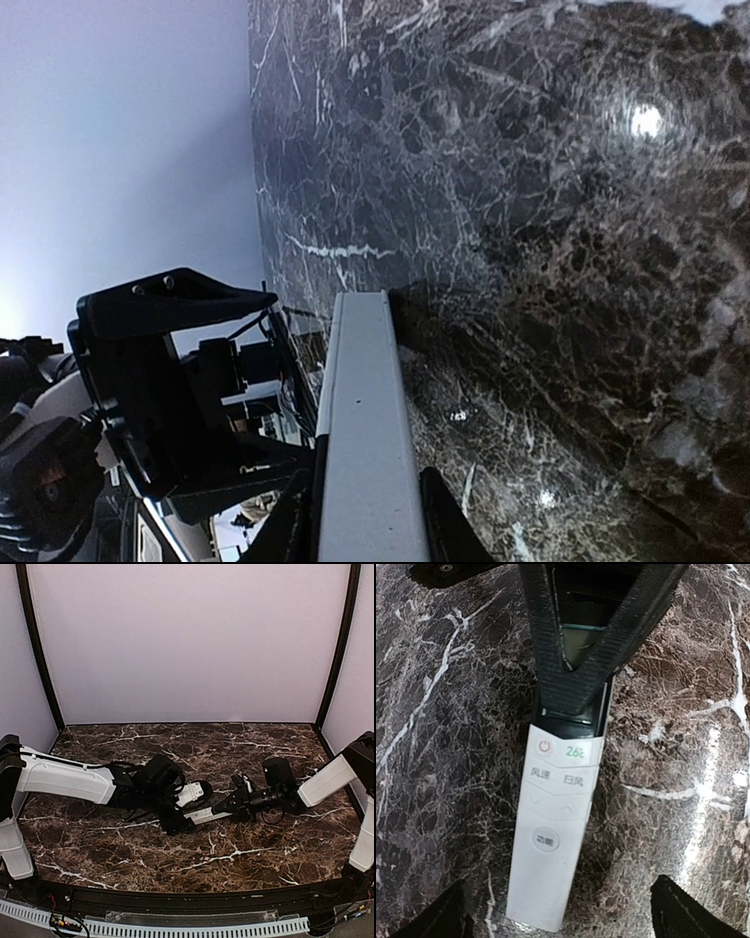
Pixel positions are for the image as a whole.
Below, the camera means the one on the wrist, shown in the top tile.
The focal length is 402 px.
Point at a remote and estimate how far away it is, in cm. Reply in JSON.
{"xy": [364, 433], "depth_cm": 9.6}
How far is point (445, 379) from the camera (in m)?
0.152
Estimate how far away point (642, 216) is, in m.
0.065
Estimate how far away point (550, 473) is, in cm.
9.9
